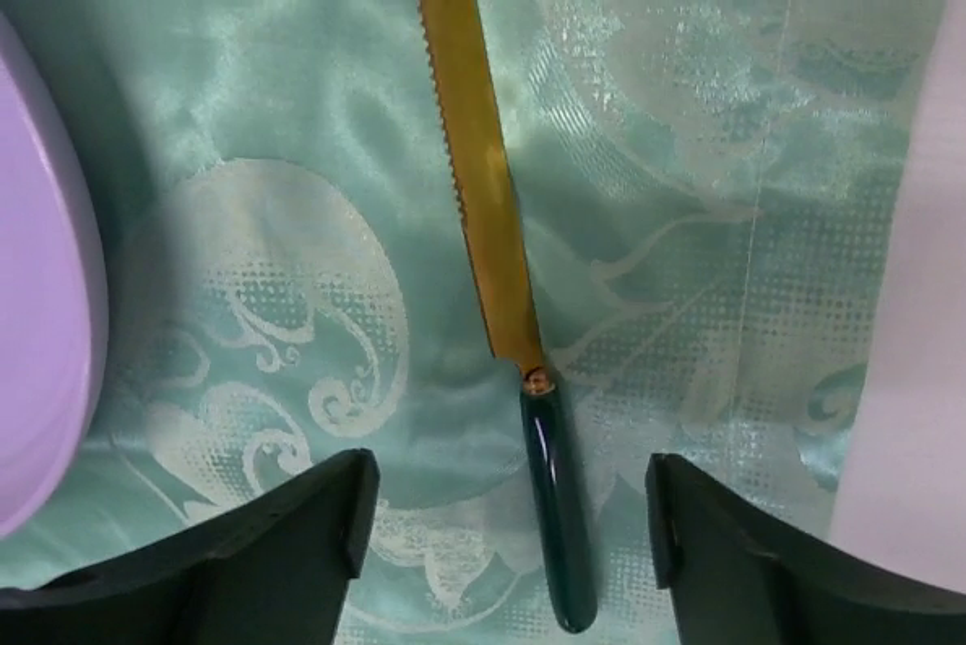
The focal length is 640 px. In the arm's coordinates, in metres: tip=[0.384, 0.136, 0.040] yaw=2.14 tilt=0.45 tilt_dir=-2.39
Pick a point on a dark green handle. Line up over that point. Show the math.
Dark green handle: pixel (557, 504)
Spot straight below the gripper: (517, 431)
Offset right in the picture ≈ 0.010 m
Offset up in the picture ≈ -0.021 m
Picture right, in the arm's axes = (cos(yaw), sin(yaw)) = (cos(2.14), sin(2.14)) = (-0.539, 0.842)
Picture up, in the arm's axes = (-sin(yaw), cos(yaw)) = (-0.842, -0.539)
Move = offset right · picture right + offset up · picture up = 0.010 · (-0.539, 0.842) + (-0.021) · (-0.842, -0.539) = (0.012, 0.020) m
Goal = tip + move = (0.384, 0.136) + (0.012, 0.020) = (0.396, 0.156) m
Length of the move = √(0.012² + 0.020²) = 0.023 m
Lined up before moving (within 0.02 m)? 0.023 ≥ 0.02, so no
